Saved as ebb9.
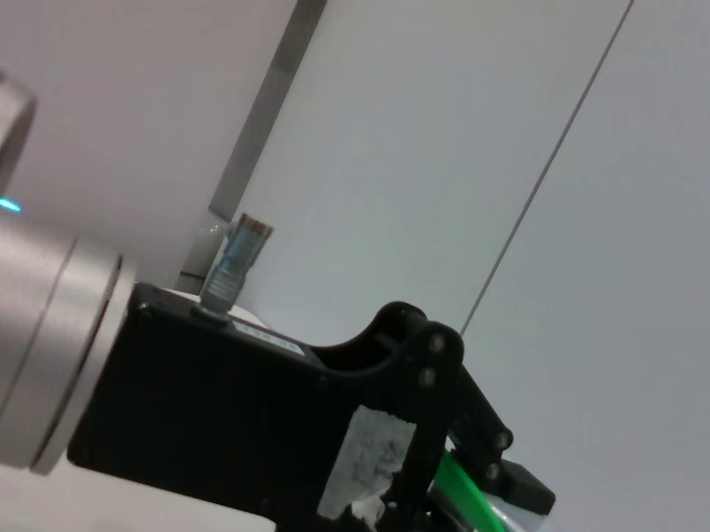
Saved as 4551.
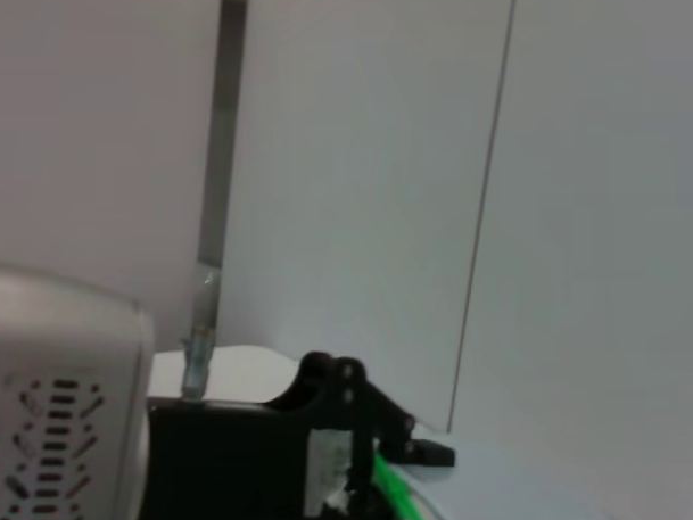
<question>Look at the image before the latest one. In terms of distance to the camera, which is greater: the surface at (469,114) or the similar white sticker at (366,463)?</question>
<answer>surface at (469,114)</answer>
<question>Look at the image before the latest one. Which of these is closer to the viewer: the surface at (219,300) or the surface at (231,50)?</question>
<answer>surface at (219,300)</answer>
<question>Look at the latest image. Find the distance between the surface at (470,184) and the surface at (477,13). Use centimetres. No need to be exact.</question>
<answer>15</answer>
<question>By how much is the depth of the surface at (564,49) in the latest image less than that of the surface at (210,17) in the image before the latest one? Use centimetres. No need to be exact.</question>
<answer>25</answer>
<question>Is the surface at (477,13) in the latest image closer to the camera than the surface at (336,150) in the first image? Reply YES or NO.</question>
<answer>YES</answer>
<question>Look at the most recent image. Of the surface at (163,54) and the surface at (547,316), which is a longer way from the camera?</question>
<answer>surface at (163,54)</answer>
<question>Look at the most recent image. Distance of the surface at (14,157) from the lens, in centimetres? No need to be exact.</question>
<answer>76</answer>
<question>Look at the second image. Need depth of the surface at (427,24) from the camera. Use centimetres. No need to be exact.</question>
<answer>65</answer>
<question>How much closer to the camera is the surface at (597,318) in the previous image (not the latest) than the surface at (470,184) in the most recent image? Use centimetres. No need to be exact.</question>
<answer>11</answer>
